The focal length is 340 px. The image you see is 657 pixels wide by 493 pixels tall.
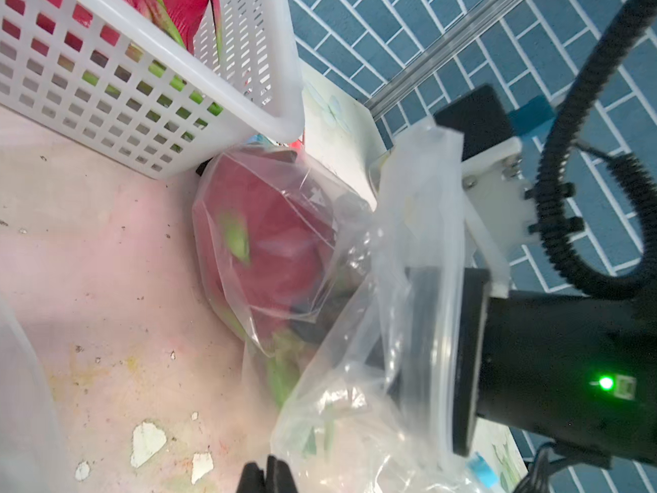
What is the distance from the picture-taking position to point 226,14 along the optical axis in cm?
29.6

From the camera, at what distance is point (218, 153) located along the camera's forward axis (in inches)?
8.10

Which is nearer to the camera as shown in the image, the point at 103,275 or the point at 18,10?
the point at 18,10

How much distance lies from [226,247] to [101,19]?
0.367 ft

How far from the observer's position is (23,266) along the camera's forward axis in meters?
0.140

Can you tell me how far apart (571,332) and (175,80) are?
0.188 meters

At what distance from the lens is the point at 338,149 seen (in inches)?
21.27

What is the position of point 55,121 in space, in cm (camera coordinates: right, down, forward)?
(-15.5, -6.7, 17.2)

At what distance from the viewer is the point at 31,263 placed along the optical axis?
0.144 metres

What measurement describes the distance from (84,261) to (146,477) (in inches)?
4.37

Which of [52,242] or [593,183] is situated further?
[593,183]

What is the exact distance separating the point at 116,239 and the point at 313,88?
458mm

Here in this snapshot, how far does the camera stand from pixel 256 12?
27.1 centimetres

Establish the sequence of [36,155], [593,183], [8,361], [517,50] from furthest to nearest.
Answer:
[517,50] → [593,183] → [36,155] → [8,361]

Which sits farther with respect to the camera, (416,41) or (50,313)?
(416,41)

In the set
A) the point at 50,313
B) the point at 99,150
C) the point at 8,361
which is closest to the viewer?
the point at 8,361

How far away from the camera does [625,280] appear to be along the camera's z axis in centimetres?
13.5

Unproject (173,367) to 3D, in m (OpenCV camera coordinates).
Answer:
(-0.091, 0.067, 0.181)

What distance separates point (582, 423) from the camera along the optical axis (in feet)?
0.403

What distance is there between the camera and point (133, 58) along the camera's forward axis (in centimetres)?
14.3

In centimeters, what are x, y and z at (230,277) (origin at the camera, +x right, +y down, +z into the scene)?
(-5.8, 1.7, 18.9)

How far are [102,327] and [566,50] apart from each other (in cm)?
76.2

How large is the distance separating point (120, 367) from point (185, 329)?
45 mm
